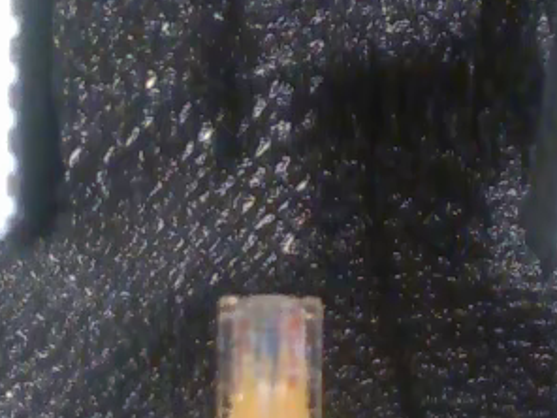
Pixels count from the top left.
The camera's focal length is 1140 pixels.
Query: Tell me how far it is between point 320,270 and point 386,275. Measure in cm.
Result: 2.2 centimeters
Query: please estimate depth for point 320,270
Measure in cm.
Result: 37.6 centimeters.
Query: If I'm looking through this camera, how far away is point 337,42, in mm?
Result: 385 millimeters, roughly.
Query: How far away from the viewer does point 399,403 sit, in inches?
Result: 14.4 inches or so.
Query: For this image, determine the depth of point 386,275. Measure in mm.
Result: Depth: 373 millimeters.
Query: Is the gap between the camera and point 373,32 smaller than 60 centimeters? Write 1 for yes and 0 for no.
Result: 1
